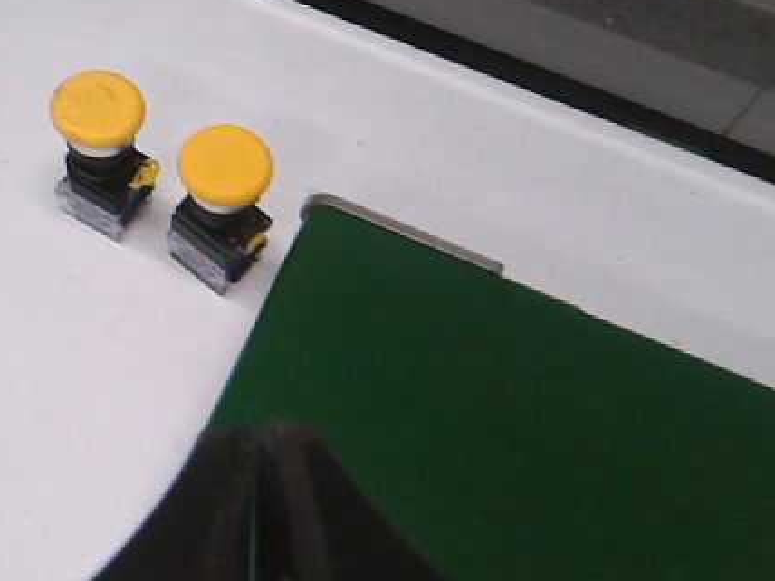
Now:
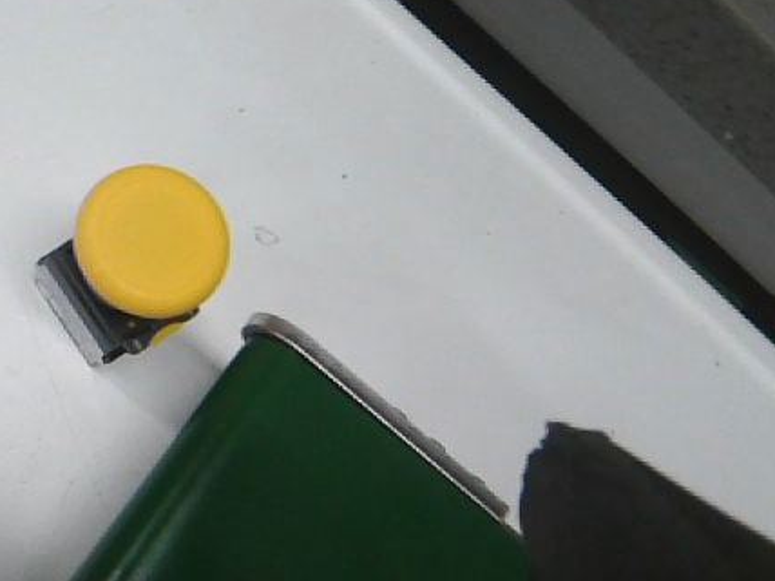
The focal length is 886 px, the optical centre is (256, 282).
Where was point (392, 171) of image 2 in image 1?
[391, 132]
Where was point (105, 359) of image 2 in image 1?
[227, 278]
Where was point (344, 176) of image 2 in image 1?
[358, 144]
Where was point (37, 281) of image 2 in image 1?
[172, 253]
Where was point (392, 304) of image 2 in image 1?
[418, 213]
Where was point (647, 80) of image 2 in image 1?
[543, 10]
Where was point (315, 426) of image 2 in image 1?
[358, 245]
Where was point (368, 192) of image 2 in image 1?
[378, 149]
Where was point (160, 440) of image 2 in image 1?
hidden
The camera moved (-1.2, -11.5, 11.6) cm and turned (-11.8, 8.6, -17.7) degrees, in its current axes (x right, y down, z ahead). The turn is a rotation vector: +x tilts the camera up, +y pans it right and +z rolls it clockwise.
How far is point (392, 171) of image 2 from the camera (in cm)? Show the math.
In image 1: (391, 132)
Lens distortion: small
Without the rotation = (391, 132) rotated by (11.8, -8.6, 17.7) degrees = (332, -28)
Shift in y = -28 − 171 = -199 px
Pixels from centre = -28 − 282 = -310 px
Depth = (focal length × move down − pixels from centre × move ahead) ÷ shift = (886 × (-11.5) − (-310) × 11.6) ÷ (-199) = (-10189 − (-3596)) ÷ (-199) = -6593 ÷ (-199) = 33.1 cm
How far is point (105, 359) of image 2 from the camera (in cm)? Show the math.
In image 1: (227, 278)
Lens distortion: small
Without the rotation = (227, 278) rotated by (11.8, -8.6, 17.7) degrees = (123, 64)
Shift in y = 64 − 359 = -295 px
Pixels from centre = 64 − 282 = -218 px
Depth = (focal length × move down − pixels from centre × move ahead) ÷ shift = (886 × (-11.5) − (-218) × 11.6) ÷ (-295) = (-10189 − (-2528.8)) ÷ (-295) = -7660.2 ÷ (-295) = 26.0 cm
